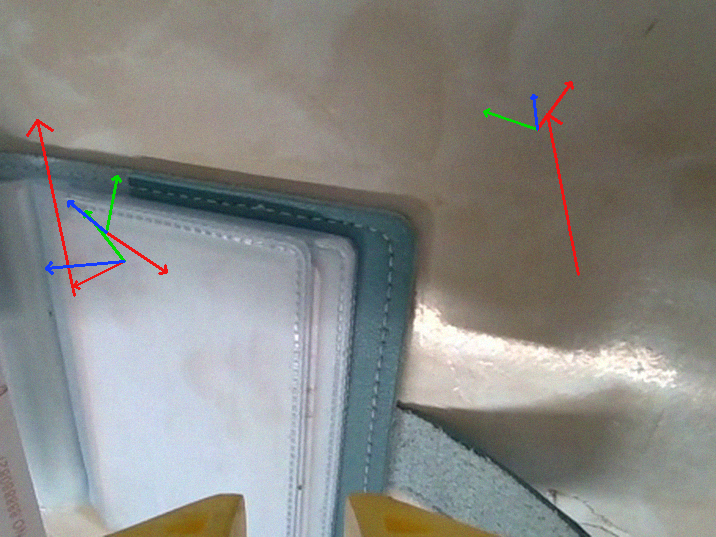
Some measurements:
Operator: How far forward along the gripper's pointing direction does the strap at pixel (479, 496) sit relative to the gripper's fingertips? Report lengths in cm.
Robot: 2.3 centimeters
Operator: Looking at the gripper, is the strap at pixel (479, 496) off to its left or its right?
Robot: right
